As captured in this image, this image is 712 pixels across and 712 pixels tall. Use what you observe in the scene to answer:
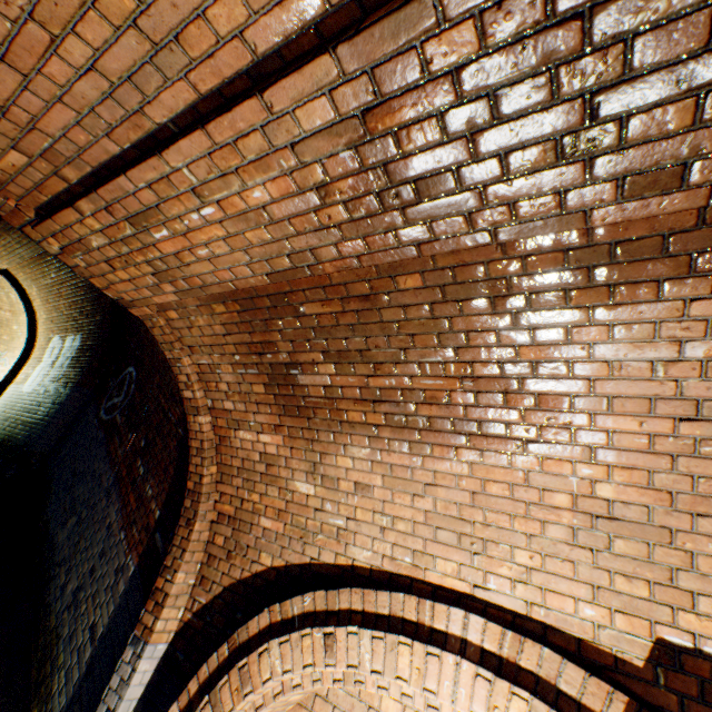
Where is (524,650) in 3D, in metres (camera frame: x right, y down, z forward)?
(0.89, 1.55, 1.88)

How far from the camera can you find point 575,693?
171 cm

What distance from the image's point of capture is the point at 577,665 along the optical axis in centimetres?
176

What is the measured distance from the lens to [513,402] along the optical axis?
1.93 m

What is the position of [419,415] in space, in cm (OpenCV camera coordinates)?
(41, 38, 227)

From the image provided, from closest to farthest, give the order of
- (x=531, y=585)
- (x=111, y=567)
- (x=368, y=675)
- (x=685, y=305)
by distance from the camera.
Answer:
(x=685, y=305) < (x=531, y=585) < (x=368, y=675) < (x=111, y=567)

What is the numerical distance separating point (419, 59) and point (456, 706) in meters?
2.79

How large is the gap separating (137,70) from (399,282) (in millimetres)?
1364

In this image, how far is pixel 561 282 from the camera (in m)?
1.54

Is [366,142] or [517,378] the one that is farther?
[517,378]

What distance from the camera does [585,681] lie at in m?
1.72

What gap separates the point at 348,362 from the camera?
7.86ft

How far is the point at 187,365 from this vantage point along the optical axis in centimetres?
331

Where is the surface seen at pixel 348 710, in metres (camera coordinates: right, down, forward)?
(-0.05, 2.42, 2.43)

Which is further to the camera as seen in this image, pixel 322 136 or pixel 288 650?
pixel 288 650

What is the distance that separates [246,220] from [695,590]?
2.73 metres

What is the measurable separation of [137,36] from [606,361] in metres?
2.23

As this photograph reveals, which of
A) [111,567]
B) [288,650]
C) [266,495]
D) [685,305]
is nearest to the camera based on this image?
[685,305]

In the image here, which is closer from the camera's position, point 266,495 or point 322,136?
point 322,136

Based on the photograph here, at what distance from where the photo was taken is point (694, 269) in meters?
1.31

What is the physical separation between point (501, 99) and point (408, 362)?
1.38m

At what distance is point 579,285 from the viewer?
1514 mm

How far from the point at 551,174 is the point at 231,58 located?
3.76ft
